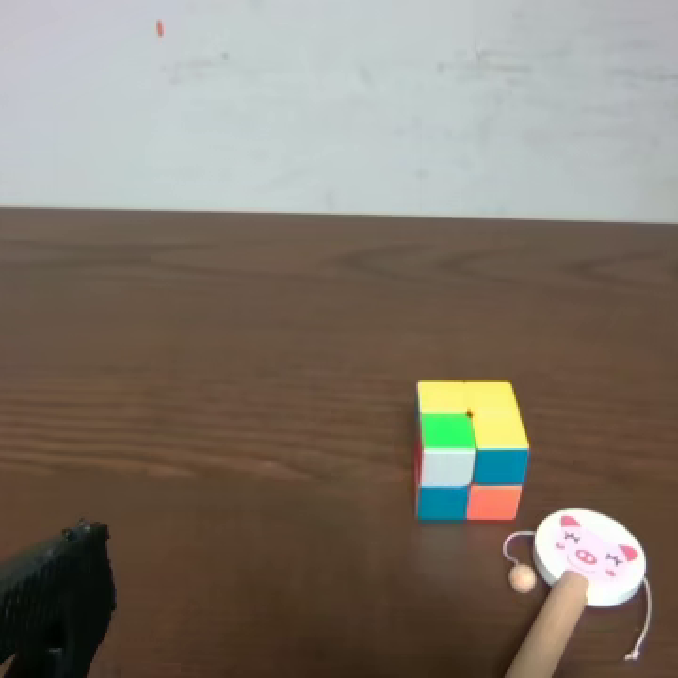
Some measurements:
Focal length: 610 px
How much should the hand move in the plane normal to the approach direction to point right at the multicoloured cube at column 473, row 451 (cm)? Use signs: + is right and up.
[3.5, -9.6]

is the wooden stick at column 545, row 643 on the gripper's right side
Yes

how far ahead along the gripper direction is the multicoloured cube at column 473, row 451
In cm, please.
15.7

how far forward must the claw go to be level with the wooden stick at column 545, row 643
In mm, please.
94

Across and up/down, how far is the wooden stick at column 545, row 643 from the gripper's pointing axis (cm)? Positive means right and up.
[5.9, -14.2]

